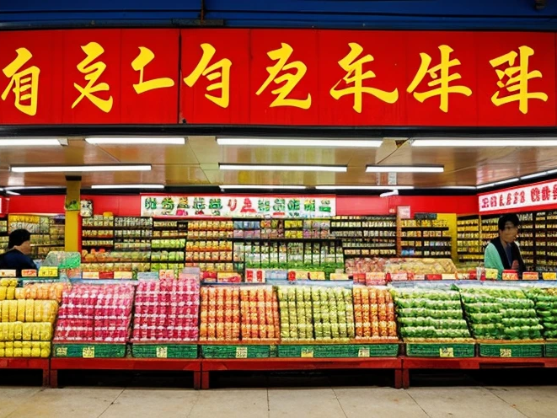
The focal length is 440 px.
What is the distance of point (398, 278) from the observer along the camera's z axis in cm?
588

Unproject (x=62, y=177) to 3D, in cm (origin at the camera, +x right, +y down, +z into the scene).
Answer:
(-496, -73, 1009)

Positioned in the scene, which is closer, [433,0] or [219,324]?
[219,324]

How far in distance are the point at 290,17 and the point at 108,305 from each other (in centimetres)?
437

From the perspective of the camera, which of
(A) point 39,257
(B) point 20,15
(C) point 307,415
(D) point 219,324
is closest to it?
(C) point 307,415

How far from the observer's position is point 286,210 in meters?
13.3

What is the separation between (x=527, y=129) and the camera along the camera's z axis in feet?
17.1

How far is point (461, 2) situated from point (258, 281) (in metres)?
4.66

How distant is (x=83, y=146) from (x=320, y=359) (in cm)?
439

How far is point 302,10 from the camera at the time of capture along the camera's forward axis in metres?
5.95

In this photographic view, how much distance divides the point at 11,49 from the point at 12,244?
9.25 ft

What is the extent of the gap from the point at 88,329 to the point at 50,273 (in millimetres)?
1178

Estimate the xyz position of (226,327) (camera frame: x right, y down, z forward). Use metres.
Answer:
(-0.60, 1.36, 5.04)

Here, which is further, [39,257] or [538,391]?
[39,257]

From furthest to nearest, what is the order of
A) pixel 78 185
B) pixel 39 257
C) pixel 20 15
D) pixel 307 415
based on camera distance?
1. pixel 39 257
2. pixel 78 185
3. pixel 20 15
4. pixel 307 415

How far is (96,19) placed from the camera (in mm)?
5988

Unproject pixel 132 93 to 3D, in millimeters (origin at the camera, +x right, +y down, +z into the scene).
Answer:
(-1683, -1337, 5069)

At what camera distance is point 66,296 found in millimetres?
5141

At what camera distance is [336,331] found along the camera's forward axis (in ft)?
16.6

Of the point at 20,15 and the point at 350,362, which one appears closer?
the point at 350,362

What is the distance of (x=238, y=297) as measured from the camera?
527 cm

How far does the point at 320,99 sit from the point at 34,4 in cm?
419

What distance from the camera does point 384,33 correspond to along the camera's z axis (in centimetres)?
516
